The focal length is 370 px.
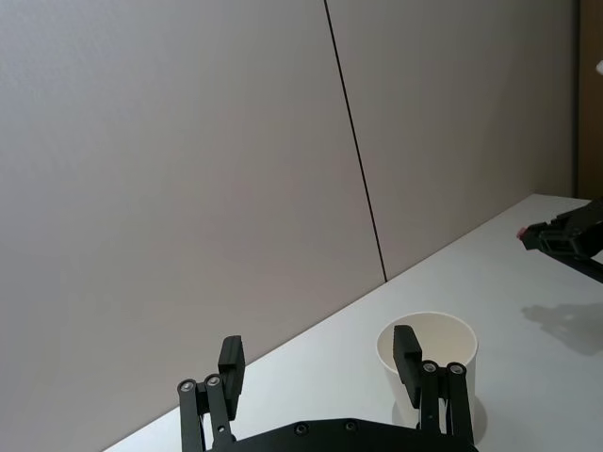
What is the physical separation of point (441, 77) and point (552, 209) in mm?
351

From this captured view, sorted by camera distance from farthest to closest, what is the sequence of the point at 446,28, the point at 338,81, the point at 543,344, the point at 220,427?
1. the point at 446,28
2. the point at 338,81
3. the point at 543,344
4. the point at 220,427

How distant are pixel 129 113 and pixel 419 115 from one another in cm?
42.8

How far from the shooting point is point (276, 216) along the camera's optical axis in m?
0.511

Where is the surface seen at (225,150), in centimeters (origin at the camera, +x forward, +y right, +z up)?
(46.0, -9.6, 8.8)

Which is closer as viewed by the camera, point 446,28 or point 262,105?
point 262,105

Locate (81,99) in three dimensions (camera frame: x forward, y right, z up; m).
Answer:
(0.375, -0.226, 0.124)

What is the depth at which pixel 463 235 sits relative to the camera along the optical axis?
70.9 cm

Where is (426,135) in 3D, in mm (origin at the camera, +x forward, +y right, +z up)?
(612, 204, 142)

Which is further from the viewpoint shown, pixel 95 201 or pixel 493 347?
pixel 493 347

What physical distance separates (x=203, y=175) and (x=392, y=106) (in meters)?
0.308

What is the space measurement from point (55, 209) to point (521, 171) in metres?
0.794

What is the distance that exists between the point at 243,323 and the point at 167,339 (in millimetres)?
102

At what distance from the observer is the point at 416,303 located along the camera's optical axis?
55.7cm

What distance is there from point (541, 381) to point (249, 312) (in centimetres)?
35.3

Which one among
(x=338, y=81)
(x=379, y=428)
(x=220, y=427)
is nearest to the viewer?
(x=379, y=428)

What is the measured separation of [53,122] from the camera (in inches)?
14.43

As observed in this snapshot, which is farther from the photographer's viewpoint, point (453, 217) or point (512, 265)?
point (453, 217)

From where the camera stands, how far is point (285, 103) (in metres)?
0.487

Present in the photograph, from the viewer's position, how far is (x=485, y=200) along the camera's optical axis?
71.8 cm

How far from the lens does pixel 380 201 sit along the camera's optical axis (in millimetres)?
594

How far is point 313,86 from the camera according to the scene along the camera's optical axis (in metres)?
0.502

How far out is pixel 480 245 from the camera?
661 millimetres
